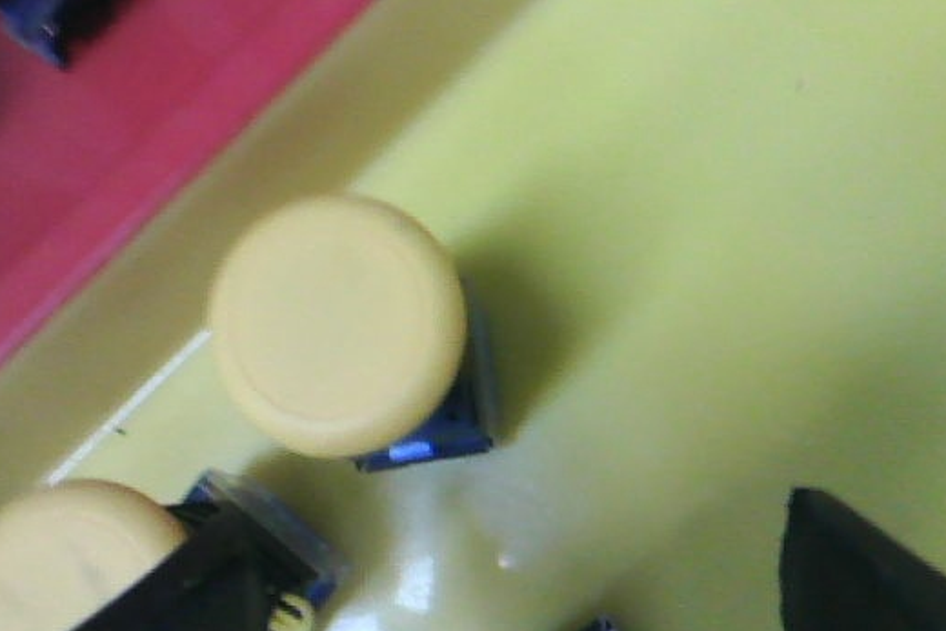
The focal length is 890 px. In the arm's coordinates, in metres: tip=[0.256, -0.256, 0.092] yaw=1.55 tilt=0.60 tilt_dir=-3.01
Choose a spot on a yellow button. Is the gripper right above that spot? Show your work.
Yellow button: at (339, 306)
Where the gripper would land: (573, 558)
Offset right in the picture ≈ -0.028 m
Offset up in the picture ≈ 0.037 m
Picture right, in the arm's axes = (cos(yaw), sin(yaw)) = (cos(1.55), sin(1.55)) = (0.021, 1.000)
Picture up, in the arm's axes = (-sin(yaw), cos(yaw)) = (-1.000, 0.021)
Move = offset right · picture right + offset up · picture up = -0.028 · (0.021, 1.000) + 0.037 · (-1.000, 0.021) = (-0.038, -0.027) m
Goal = tip + move = (0.256, -0.256) + (-0.038, -0.027) = (0.218, -0.283) m
Length of the move = √((-0.038)² + (-0.027)²) = 0.047 m
Lined up (within 0.02 m)? 0.047 ≥ 0.02, so no
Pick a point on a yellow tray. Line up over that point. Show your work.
Yellow tray: at (755, 170)
Where the gripper would land: (573, 558)
Offset right in the picture ≈ 0.044 m
Offset up in the picture ≈ 0.084 m
Picture right, in the arm's axes = (cos(yaw), sin(yaw)) = (cos(1.55), sin(1.55)) = (0.021, 1.000)
Picture up, in the arm's axes = (-sin(yaw), cos(yaw)) = (-1.000, 0.021)
Move = offset right · picture right + offset up · picture up = 0.044 · (0.021, 1.000) + 0.084 · (-1.000, 0.021) = (-0.083, 0.046) m
Goal = tip + move = (0.256, -0.256) + (-0.083, 0.046) = (0.173, -0.210) m
Length of the move = √((-0.083)² + 0.046²) = 0.095 m
Lined up before moving (within 0.02 m)? 0.095 ≥ 0.02, so no
